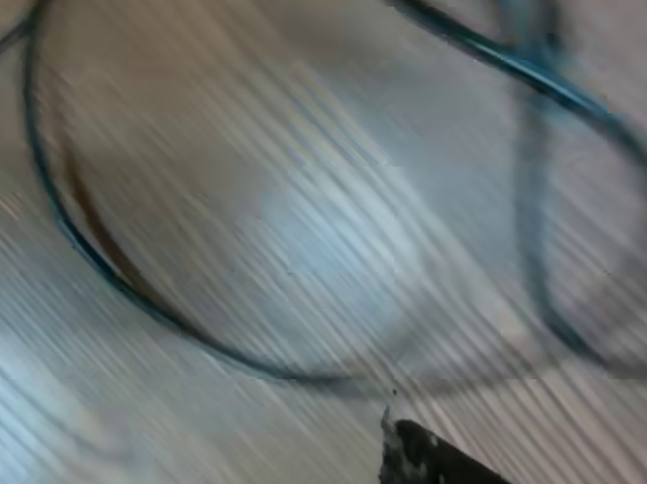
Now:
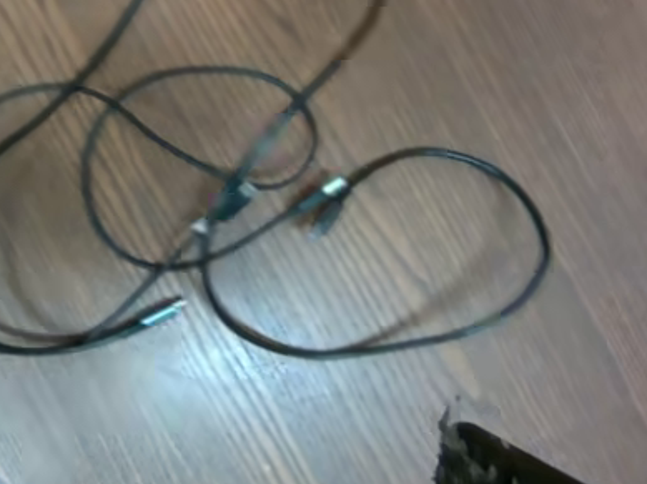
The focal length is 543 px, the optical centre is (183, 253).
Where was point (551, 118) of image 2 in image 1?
out of view
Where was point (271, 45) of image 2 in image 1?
out of view
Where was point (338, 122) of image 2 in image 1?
out of view
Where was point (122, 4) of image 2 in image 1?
out of view
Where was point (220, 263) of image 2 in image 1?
out of view
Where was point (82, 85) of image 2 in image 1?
out of view
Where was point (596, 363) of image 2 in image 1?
out of view
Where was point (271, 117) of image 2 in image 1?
out of view
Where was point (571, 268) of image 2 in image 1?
out of view
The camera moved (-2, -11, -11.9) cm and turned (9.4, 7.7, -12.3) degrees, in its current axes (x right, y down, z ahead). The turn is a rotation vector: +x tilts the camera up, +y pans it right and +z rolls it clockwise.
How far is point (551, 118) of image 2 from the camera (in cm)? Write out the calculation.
Same point in image 1: out of view, so can't triangulate
Depth ≈ 34.9 cm
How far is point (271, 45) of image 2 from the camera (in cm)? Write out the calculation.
Same point in image 1: out of view, so can't triangulate
Depth ≈ 33.0 cm
